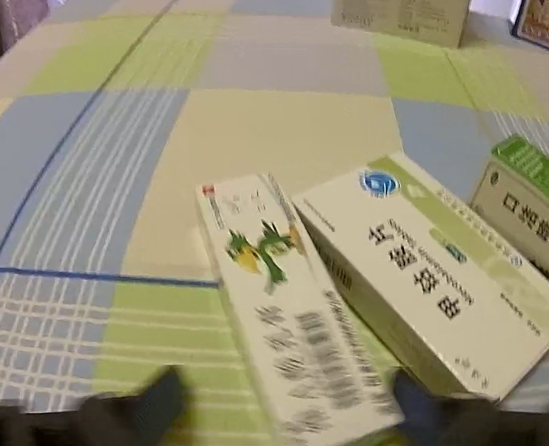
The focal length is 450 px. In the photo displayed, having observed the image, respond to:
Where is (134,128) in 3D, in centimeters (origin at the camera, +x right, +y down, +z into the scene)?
(-9.0, -6.2, 27.8)

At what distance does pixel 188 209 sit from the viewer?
227 mm

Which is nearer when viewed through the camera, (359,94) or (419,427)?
(419,427)

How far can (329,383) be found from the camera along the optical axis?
0.465 feet

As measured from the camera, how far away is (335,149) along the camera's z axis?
0.268 meters

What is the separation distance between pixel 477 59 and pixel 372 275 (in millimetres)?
328

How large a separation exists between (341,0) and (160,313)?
0.352m

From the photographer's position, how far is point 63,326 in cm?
17.6

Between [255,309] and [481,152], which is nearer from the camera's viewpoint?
[255,309]

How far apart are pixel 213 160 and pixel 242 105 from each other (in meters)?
0.063

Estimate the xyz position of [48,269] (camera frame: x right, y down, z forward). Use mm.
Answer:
(-108, 20, 197)

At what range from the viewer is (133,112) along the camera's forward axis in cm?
29.2

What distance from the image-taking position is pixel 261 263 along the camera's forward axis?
7.07 inches

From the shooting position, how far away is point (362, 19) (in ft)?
1.338

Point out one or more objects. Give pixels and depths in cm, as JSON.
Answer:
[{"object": "white-and-green tablet box", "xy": [424, 273], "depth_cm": 17.1}]

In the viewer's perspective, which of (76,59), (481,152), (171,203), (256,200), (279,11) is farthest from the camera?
(279,11)

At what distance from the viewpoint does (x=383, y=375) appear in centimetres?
16.6

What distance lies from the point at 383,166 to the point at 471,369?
10.8 cm
